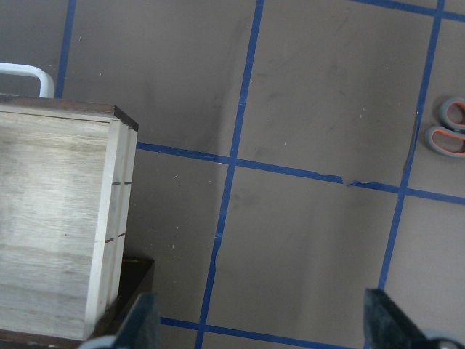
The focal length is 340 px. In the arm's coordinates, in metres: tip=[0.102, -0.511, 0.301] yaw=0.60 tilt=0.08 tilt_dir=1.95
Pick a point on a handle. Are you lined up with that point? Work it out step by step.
Handle: at (7, 68)
Where the gripper would land: (240, 212)
Offset right in the image ≈ -0.218 m
Offset up in the image ≈ 0.158 m
Image right, in the arm's axes = (cos(yaw), sin(yaw)) = (cos(0.60), sin(0.60)) = (0.825, 0.565)
Image up, in the arm's axes = (-sin(yaw), cos(yaw)) = (-0.565, 0.825)
Move = offset right × image right + offset up × image up = -0.218 × (0.825, 0.565) + 0.158 × (-0.565, 0.825) = (-0.269, 0.007) m
Goal = tip + move = (0.102, -0.511) + (-0.269, 0.007) = (-0.167, -0.504) m
Length of the move = √((-0.269)² + 0.007²) = 0.269 m
Lined up (within 0.02 m)? 0.269 ≥ 0.02, so no
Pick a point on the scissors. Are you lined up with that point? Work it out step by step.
Scissors: at (454, 130)
Where the gripper would land: (240, 212)
Offset right in the image ≈ 0.289 m
Offset up in the image ≈ 0.106 m
Image right, in the arm's axes = (cos(yaw), sin(yaw)) = (cos(0.60), sin(0.60)) = (0.825, 0.565)
Image up, in the arm's axes = (-sin(yaw), cos(yaw)) = (-0.565, 0.825)
Move = offset right × image right + offset up × image up = 0.289 × (0.825, 0.565) + 0.106 × (-0.565, 0.825) = (0.179, 0.251) m
Goal = tip + move = (0.102, -0.511) + (0.179, 0.251) = (0.281, -0.260) m
Length of the move = √(0.179² + 0.251²) = 0.308 m
Lined up (within 0.02 m)? 0.308 ≥ 0.02, so no
